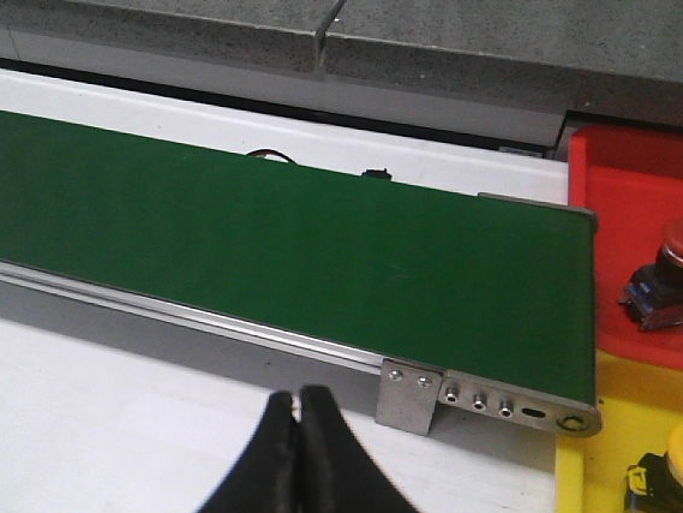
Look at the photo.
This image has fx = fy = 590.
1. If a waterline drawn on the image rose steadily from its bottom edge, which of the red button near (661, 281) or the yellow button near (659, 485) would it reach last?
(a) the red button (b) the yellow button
(a)
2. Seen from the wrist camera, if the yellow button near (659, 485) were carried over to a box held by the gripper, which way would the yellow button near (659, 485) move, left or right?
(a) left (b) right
(a)
